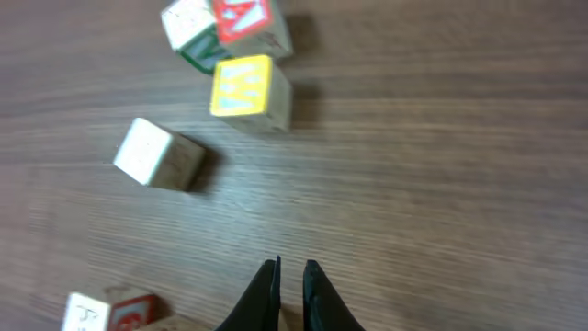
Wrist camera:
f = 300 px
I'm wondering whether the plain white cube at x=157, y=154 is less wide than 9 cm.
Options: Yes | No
Yes
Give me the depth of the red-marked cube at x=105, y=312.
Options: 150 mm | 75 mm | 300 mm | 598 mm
150 mm
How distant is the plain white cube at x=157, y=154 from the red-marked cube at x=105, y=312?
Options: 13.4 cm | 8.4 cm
8.4 cm
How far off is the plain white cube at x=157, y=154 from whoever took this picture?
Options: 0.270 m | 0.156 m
0.156 m
